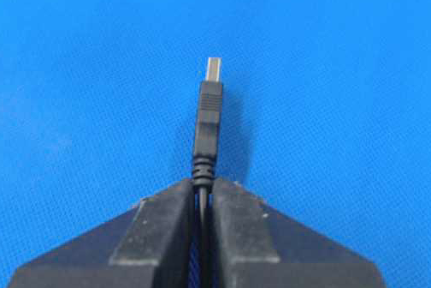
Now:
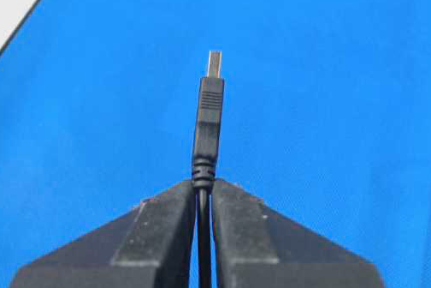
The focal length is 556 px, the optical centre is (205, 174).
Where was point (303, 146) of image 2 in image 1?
[338, 4]
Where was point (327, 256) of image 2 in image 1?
on the gripper
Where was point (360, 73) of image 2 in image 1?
out of view
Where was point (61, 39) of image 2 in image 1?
out of view
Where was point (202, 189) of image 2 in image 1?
moved
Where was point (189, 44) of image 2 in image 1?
out of view
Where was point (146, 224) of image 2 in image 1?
on the gripper
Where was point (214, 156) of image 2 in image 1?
moved
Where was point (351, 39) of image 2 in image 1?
out of view
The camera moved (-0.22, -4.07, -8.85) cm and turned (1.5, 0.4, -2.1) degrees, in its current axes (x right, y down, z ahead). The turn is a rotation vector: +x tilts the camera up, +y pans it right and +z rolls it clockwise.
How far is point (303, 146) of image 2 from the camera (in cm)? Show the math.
In image 1: (338, 4)
Lens distortion: small
Corrected for the turn = (338, 4) rotated by (-1.5, -0.4, 2.1) degrees = (339, 25)
Shift in y = 25 - 146 = -121 px
Pixels from centre = 25 - 174 = -149 px
Depth = (focal length * move down - pixels from centre * move ahead) / shift = (556 * (-4.07) - (-149) * (-8.85)) / (-121) = (-2262.92 - 1318.65) / (-121) = -3581.57 / (-121) = 29.6 cm
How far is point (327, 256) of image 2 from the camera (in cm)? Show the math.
In image 1: it moves with the camera, so can't triangulate
Depth ~ 9.8 cm
